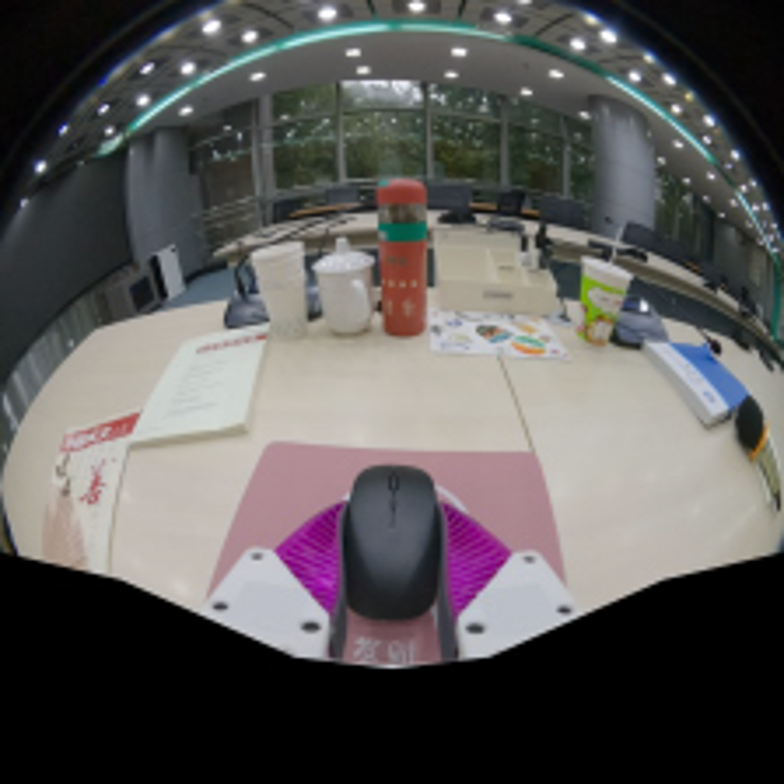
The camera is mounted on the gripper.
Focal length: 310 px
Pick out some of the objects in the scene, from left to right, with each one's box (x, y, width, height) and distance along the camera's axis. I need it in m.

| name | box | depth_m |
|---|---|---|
| white paper booklet | [133, 326, 137, 118] | 0.344 |
| pink mouse pad | [210, 444, 354, 148] | 0.247 |
| white paper cup | [252, 242, 52, 45] | 0.378 |
| white paper cup | [259, 273, 49, 67] | 0.417 |
| white lidded mug | [312, 238, 62, 98] | 0.383 |
| red thermos bottle | [378, 178, 49, 158] | 0.332 |
| sticker sheet | [430, 312, 137, 48] | 0.440 |
| white paper cup | [578, 256, 56, 90] | 0.346 |

